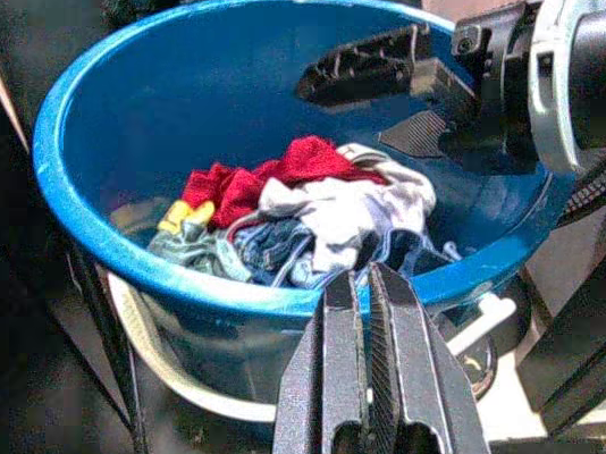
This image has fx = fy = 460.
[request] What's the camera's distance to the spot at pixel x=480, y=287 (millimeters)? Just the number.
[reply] 187
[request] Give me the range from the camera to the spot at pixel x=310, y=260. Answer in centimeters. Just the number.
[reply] 32.6
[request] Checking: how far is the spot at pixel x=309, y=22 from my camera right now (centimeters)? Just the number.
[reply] 38.6
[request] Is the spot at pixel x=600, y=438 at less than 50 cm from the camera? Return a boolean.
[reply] False
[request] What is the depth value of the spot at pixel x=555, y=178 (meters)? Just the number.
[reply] 0.218
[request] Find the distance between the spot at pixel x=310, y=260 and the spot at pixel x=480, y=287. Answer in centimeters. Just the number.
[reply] 15.4
